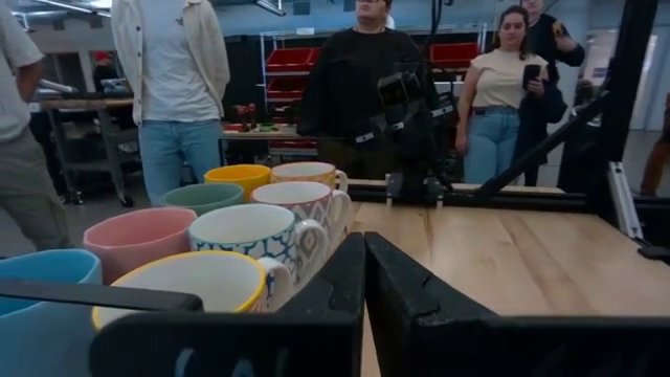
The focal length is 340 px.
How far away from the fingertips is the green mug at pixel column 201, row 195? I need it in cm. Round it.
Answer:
34 cm
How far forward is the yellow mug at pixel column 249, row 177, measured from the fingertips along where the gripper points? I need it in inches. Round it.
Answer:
13 in
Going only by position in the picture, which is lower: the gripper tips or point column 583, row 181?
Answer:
the gripper tips
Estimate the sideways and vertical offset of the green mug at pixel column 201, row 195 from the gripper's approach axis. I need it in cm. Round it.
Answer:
left: 17 cm, down: 9 cm
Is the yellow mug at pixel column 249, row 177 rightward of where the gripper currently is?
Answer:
no
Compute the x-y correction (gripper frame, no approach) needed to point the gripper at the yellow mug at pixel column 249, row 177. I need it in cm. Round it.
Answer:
left: 13 cm, down: 8 cm
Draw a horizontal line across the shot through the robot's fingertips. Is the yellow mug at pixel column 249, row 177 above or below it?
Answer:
above
